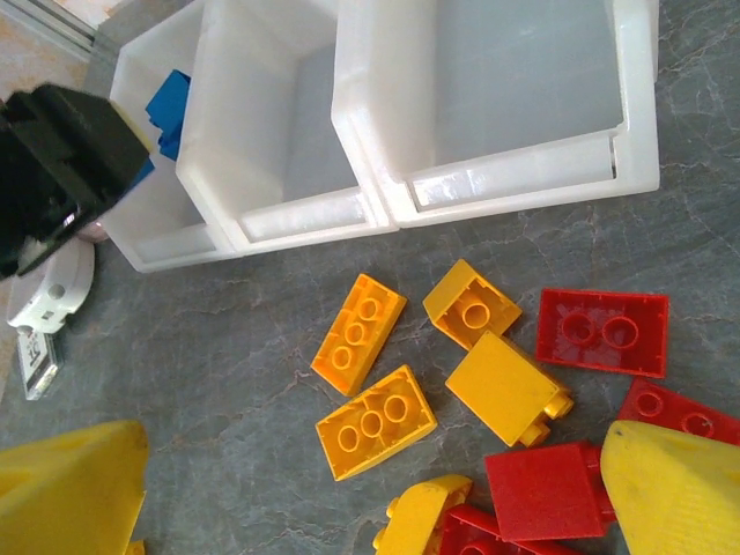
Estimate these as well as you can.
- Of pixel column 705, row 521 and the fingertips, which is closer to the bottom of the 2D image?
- Pixel column 705, row 521 is nearer the bottom of the 2D image than the fingertips.
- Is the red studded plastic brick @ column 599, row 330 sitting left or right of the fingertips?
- Right.
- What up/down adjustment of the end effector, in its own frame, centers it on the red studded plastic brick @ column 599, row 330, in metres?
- Move the gripper 0.030 meters down.
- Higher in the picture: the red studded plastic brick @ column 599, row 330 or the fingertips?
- The red studded plastic brick @ column 599, row 330 is higher in the picture.
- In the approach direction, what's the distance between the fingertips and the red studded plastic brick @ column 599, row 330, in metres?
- Around 0.089 meters forward.
